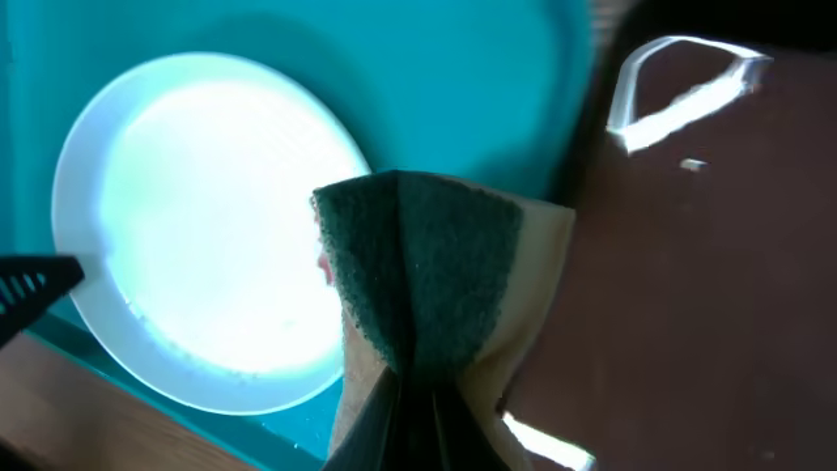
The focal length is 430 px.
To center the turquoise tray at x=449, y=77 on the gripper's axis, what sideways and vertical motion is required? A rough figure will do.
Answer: Right 15 millimetres, up 55 millimetres.
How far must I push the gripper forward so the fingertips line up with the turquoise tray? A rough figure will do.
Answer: 136 millimetres.
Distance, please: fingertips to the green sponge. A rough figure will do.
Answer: 36 millimetres.
